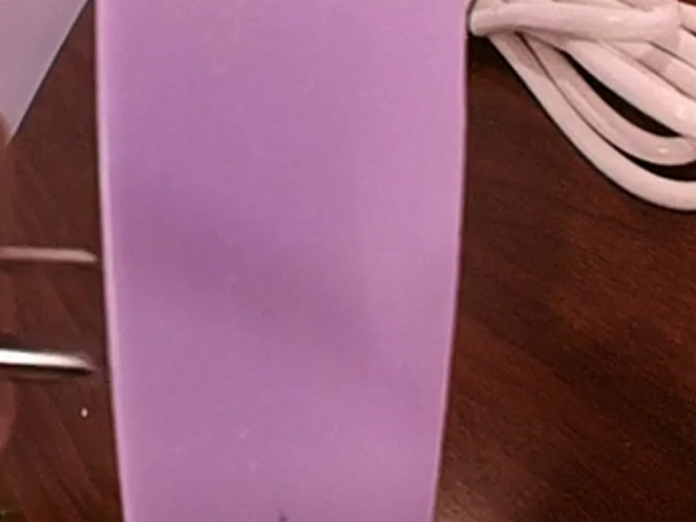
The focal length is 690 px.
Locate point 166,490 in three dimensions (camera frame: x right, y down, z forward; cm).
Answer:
(-1.6, 2.1, 5.7)

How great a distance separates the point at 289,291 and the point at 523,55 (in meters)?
0.147

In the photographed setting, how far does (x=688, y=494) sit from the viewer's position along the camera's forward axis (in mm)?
134

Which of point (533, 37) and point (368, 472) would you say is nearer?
point (368, 472)

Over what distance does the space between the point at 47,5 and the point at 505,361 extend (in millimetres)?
360

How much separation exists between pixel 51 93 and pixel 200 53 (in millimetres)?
370

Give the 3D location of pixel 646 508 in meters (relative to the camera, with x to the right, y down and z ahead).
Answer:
(0.069, 0.055, 0.139)

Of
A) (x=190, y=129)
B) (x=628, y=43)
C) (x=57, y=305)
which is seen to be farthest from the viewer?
(x=57, y=305)

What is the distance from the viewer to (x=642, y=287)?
0.506ft

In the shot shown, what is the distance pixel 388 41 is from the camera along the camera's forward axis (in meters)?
0.050

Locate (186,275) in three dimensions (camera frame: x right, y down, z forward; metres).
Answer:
(-0.012, 0.001, 0.052)

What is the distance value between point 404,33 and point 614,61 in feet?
0.347

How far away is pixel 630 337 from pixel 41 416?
0.832ft

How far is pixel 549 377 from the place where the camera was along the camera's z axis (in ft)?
0.531

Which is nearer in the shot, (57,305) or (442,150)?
(442,150)

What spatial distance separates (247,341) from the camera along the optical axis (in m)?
0.054

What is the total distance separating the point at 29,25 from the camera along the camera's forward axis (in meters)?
0.381

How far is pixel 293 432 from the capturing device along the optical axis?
0.186 feet

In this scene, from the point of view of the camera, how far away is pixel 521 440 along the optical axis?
162 mm

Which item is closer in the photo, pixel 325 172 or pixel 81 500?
pixel 325 172

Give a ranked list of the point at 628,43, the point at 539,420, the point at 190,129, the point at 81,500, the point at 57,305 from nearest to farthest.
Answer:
the point at 190,129, the point at 628,43, the point at 539,420, the point at 81,500, the point at 57,305

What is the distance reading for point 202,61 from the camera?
0.049 meters

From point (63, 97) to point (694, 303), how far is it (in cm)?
33.6
